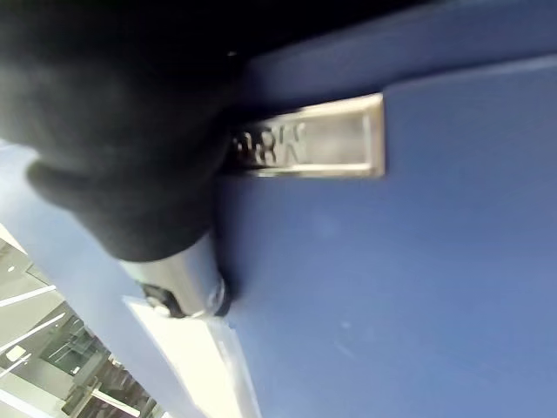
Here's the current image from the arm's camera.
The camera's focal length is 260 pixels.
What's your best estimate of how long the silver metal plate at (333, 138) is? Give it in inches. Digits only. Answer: 1.5
